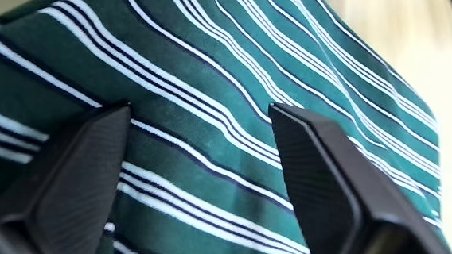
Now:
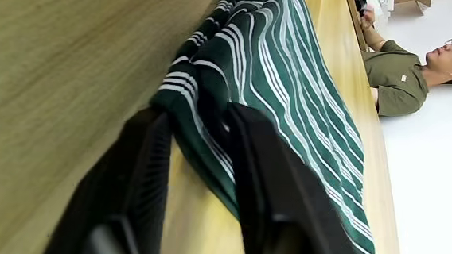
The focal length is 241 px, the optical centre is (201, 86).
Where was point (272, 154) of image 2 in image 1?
on the gripper
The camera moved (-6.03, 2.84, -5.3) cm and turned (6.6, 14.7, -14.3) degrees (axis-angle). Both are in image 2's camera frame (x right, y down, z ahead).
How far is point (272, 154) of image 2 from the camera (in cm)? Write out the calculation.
Match in image 1: it moves with the camera, so can't triangulate
Estimated depth ≈ 6.8 cm
